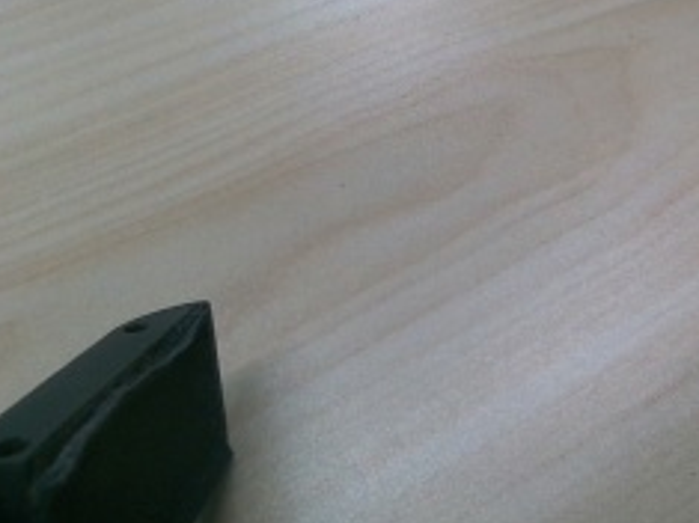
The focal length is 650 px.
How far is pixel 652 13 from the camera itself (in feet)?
0.445

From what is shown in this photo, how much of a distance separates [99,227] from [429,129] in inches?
2.54

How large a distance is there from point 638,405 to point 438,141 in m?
0.062

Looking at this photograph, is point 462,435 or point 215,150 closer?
point 462,435

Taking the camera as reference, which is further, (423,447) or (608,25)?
(608,25)

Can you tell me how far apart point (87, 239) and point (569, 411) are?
3.58 inches

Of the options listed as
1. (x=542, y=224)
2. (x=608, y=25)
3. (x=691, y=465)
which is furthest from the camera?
(x=608, y=25)

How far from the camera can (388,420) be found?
0.332 feet

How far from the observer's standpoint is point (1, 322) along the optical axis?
0.120 m

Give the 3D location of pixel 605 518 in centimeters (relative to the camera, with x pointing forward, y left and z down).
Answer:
(8.8, -3.7, 3.8)

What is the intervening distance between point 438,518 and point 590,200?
0.062 m

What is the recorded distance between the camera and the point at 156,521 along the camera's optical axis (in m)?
0.074

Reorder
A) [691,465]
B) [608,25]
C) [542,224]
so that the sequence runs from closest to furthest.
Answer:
[691,465]
[542,224]
[608,25]

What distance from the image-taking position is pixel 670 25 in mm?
133

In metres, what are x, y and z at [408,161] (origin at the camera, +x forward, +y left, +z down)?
(0.125, -0.012, -0.019)

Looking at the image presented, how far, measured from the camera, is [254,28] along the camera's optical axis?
0.487ft

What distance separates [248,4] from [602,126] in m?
0.084

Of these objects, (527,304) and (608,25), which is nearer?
(527,304)

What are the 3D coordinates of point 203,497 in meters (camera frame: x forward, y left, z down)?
(0.084, 0.018, 0.030)

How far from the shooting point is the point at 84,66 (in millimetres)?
149

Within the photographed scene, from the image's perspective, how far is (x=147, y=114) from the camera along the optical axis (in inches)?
5.51

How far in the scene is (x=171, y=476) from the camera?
0.077m
